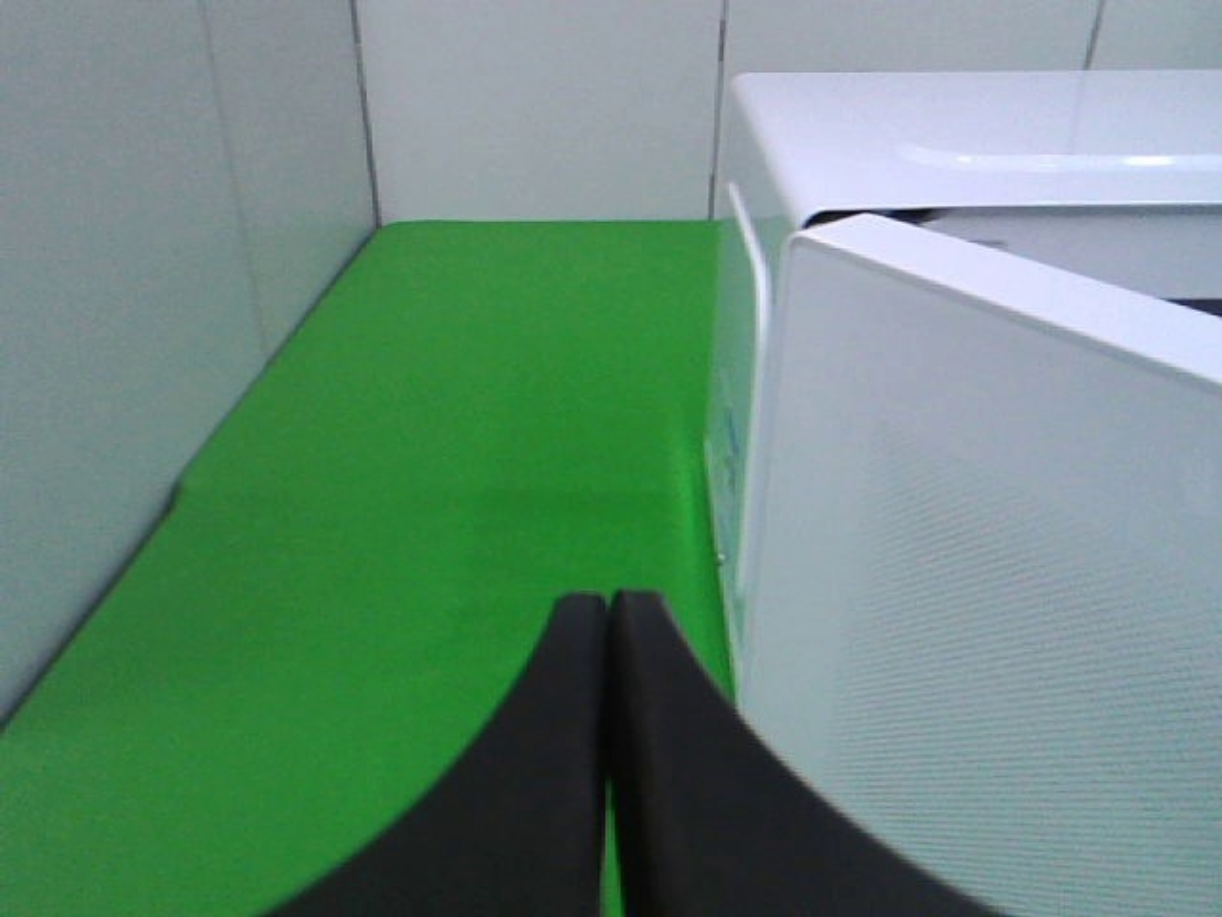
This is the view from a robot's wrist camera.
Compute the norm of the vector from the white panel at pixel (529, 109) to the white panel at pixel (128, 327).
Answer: Somewhere around 20.7 in.
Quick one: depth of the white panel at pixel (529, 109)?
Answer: Somewhere near 38.0 in.
